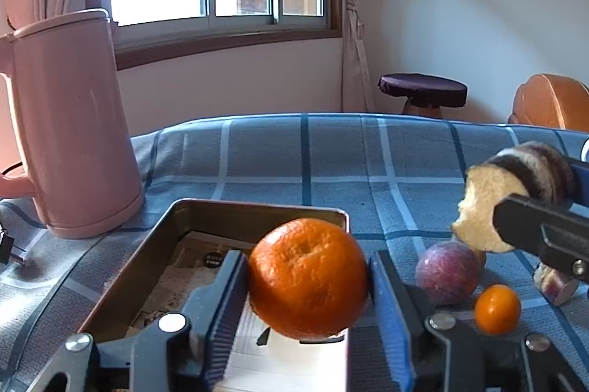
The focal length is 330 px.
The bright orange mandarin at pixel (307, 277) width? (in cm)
4.1 cm
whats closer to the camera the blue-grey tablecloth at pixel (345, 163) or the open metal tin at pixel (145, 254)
the open metal tin
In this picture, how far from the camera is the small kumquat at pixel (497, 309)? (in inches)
7.1 in
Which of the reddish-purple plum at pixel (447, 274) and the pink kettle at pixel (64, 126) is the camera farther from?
the pink kettle
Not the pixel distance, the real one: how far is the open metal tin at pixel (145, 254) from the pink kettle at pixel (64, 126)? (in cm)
16.1 cm
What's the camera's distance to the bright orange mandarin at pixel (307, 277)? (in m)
0.105 m
